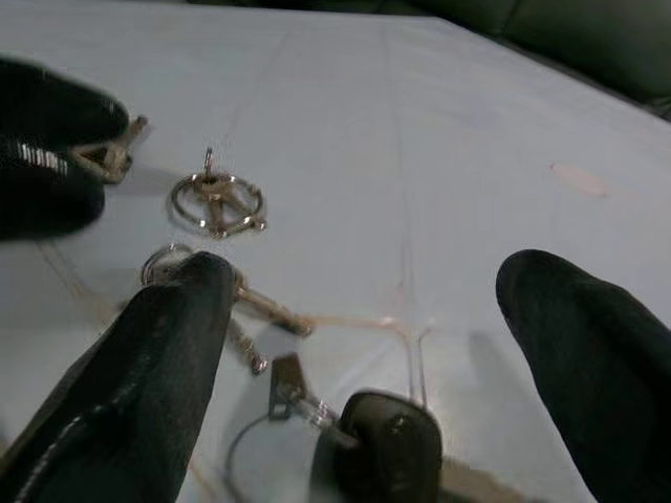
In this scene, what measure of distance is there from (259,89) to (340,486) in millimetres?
263

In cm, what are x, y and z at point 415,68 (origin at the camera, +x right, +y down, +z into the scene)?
(9.3, -19.0, 46.1)

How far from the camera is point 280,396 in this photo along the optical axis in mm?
137

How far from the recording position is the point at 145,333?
2.57 inches

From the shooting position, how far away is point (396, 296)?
0.19 meters

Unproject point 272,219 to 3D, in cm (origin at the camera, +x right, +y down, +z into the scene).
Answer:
(-2.7, -1.2, 20.1)

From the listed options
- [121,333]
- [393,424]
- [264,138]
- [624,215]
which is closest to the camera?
[121,333]

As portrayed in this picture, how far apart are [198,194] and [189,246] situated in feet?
0.11

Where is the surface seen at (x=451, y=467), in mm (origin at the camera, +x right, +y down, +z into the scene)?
(38, 70, 132)

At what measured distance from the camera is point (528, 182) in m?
0.32

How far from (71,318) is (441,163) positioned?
241mm

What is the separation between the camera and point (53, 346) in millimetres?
131

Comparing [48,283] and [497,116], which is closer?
[48,283]

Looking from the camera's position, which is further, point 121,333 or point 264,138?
point 264,138

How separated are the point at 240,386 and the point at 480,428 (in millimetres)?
85

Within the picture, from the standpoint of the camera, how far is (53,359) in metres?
0.13

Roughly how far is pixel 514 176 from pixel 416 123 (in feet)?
0.28

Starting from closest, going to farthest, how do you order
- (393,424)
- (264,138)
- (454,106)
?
1. (393,424)
2. (264,138)
3. (454,106)

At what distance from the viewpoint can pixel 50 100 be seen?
16.4 cm

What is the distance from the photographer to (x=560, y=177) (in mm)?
344

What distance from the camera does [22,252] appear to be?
15.2 cm

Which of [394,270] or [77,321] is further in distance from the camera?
[394,270]

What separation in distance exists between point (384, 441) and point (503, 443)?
0.170 feet
